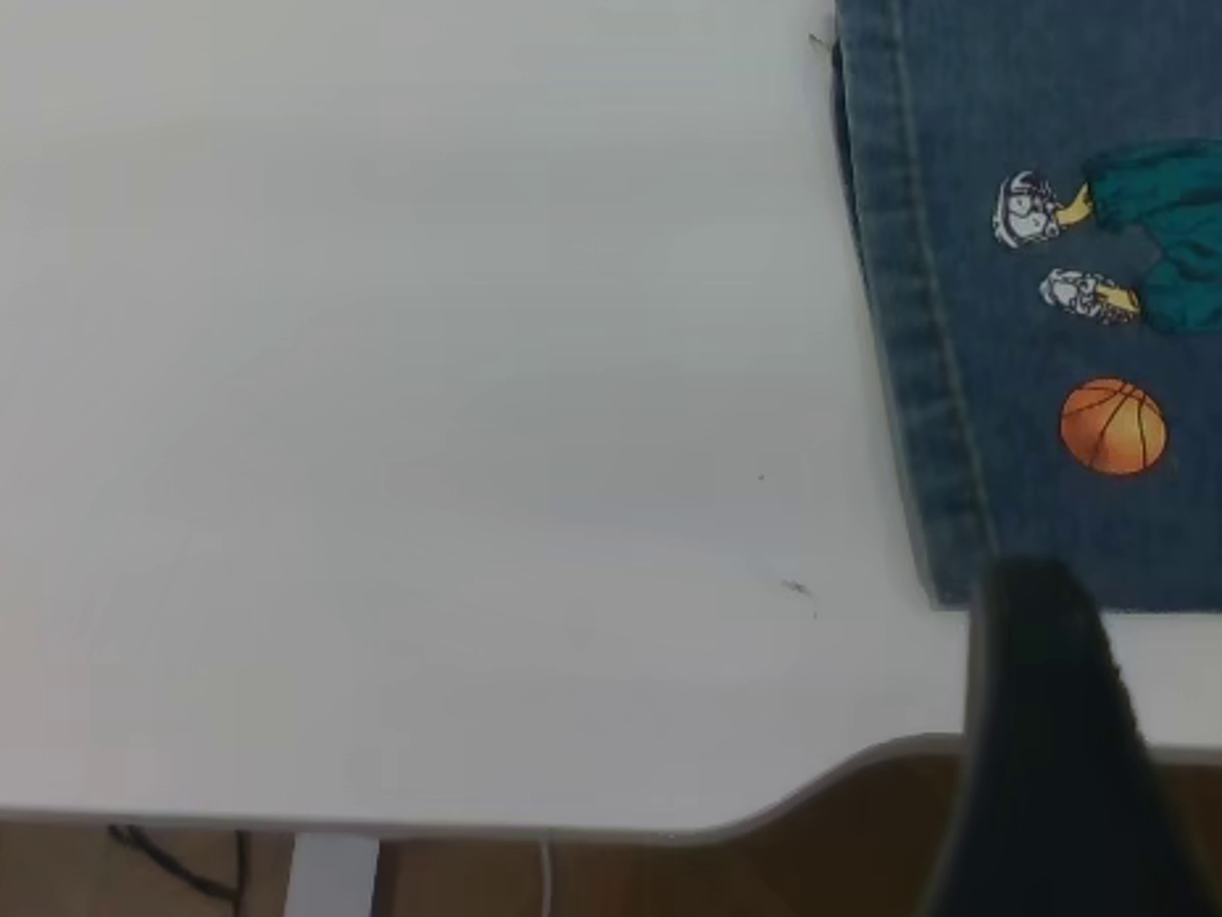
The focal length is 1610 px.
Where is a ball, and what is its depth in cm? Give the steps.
Location: (1112, 422)
Endpoints: (1062, 426), (1165, 426)
Span in pixels = 1165 − 1062 = 103 px
Actual span ≈ 2.7 cm
Distance = focal length × actual span / span in pixels = 1610 × 2.7 / 103 = 42.2 cm
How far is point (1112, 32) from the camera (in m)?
0.489
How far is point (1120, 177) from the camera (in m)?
0.463
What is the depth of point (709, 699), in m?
0.411
